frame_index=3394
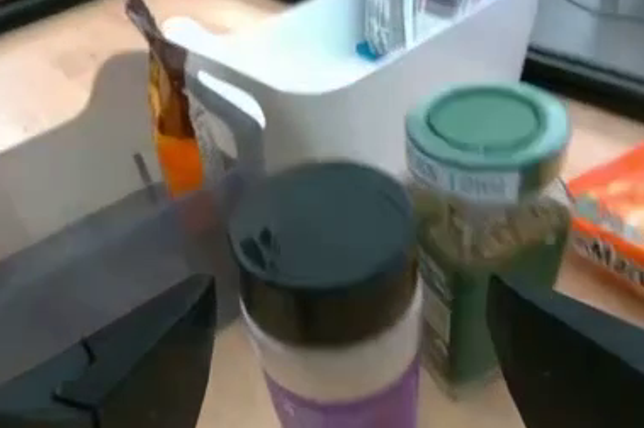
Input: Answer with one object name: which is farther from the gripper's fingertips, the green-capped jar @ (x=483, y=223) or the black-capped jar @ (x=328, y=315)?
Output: green-capped jar
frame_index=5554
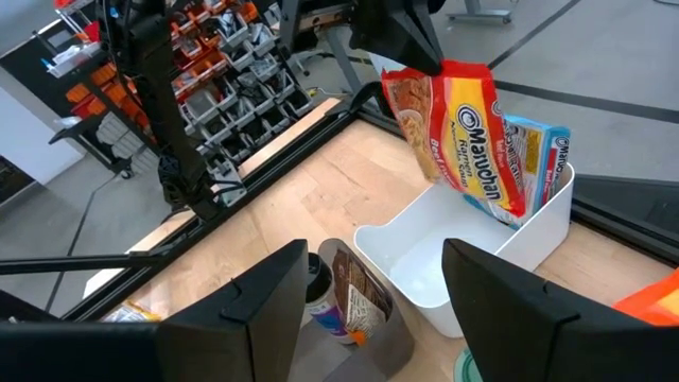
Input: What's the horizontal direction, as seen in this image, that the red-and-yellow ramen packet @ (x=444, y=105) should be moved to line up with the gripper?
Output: left
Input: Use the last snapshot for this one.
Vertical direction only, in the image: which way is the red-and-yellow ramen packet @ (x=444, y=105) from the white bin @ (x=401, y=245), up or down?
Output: up
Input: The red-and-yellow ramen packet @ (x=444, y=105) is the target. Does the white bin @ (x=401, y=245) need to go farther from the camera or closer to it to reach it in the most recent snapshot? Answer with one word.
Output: closer
